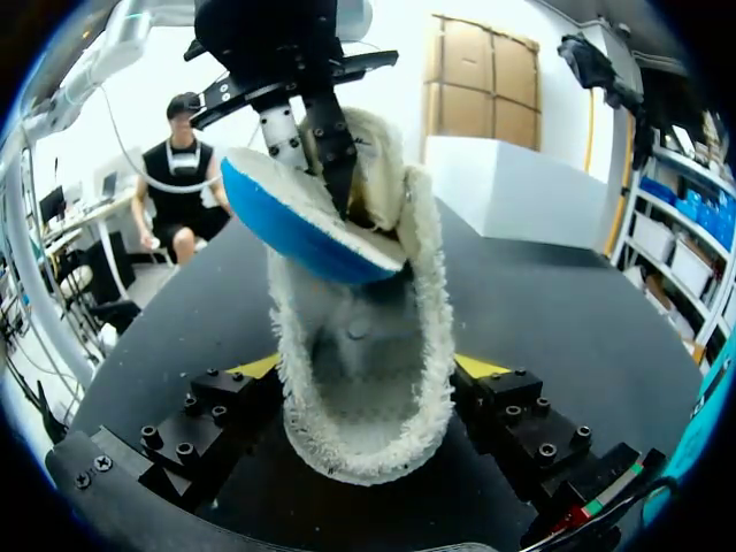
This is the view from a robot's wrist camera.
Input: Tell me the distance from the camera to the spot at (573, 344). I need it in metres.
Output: 0.143 meters
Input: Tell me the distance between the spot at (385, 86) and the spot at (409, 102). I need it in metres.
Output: 0.178 meters
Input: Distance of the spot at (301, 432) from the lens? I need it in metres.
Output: 0.072 meters
